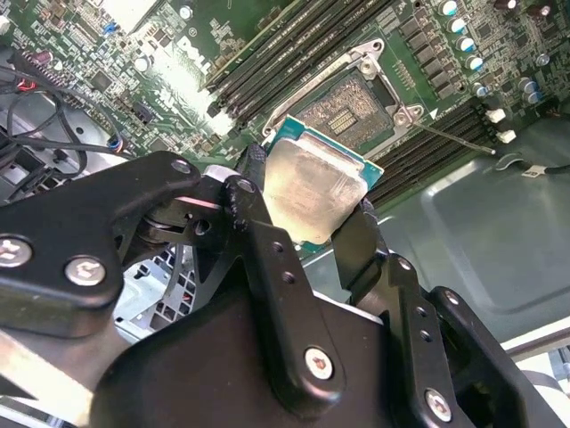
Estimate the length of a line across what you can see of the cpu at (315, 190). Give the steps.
Real span ~ 4.1 cm
Edges: (266, 161), (351, 212)
Apparent span = sqrt((351 - 266)**2 + (212 - 161)**2) = 99 px
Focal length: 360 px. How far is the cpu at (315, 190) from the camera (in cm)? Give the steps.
Distance from the camera = focal length * real span / apparent span = 360 * 4.1 / 99 = 14.9 cm
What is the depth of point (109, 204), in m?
0.077
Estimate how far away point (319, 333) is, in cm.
6.8
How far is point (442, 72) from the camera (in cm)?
23.5
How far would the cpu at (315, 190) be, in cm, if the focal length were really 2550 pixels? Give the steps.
Distance from the camera = focal length * real span / apparent span = 2550 * 4.1 / 99 = 105.6 cm
